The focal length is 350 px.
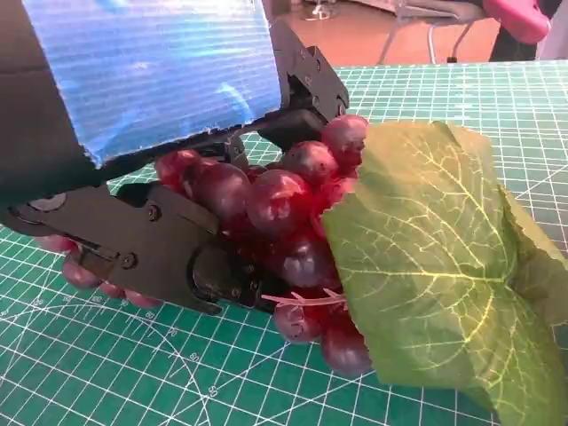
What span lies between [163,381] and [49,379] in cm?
4.7

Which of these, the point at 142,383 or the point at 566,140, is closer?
the point at 142,383

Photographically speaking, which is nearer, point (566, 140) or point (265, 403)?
point (265, 403)

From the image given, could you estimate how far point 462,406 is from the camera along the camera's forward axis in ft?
0.324

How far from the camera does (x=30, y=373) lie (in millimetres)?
133

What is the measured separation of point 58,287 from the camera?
16.0 cm

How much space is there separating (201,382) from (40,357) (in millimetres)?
71

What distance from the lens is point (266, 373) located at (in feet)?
0.382

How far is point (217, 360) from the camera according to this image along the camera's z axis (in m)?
0.122

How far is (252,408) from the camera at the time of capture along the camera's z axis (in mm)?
109

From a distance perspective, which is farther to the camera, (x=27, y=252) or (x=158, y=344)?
(x=27, y=252)

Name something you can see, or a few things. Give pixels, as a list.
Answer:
- green leaf (426,267)

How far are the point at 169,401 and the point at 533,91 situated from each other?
25.8cm

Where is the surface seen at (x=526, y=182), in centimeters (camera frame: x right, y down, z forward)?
(11.3, -1.5, 16.0)

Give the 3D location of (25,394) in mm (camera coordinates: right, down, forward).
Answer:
(-95, 66, 127)

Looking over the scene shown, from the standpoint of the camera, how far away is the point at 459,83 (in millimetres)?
238

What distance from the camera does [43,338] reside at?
0.467 feet

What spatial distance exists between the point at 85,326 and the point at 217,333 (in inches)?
2.32
